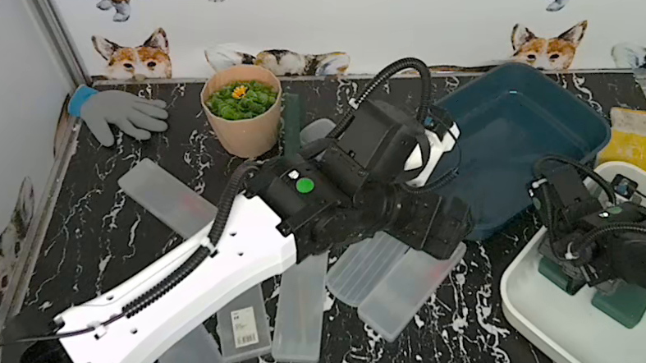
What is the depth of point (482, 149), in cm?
123.7
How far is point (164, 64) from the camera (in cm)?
126.7
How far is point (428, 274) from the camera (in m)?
0.951
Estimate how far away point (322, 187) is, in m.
0.521
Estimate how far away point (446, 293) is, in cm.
94.6
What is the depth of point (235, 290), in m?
0.493
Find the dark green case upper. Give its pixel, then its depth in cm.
(295, 90), 122.8 cm
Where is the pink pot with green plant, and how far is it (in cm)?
(243, 103), 103.3 cm
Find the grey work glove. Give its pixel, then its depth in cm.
(107, 111), 118.6 cm
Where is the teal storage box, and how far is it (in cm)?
(540, 136), 107.7 cm
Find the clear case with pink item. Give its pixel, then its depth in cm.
(184, 210), 102.5 cm
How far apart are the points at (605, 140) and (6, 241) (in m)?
1.008
